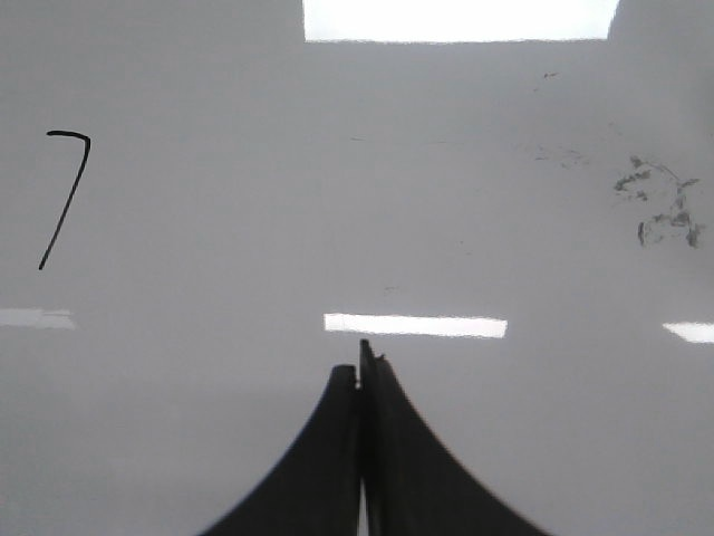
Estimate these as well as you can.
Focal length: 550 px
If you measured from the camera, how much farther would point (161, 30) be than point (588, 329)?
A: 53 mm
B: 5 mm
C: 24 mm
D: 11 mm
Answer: A
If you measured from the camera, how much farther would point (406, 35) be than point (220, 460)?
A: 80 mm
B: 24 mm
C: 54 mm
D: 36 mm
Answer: C
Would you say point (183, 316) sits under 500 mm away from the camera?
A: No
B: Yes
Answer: B
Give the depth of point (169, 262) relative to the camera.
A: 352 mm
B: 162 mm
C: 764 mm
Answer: A
